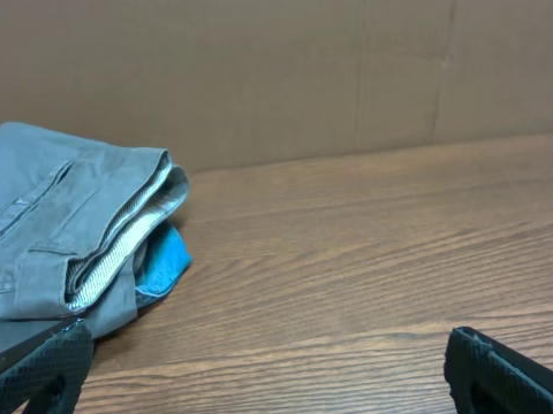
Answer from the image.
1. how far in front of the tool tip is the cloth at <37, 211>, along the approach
About 23.0 centimeters, forward only.
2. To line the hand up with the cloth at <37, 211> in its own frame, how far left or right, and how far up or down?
Move 21.1 centimeters left and 7.8 centimeters down.
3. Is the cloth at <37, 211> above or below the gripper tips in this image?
In the image, the cloth at <37, 211> is above the gripper tips.
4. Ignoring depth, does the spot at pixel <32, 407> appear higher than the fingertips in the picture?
No.
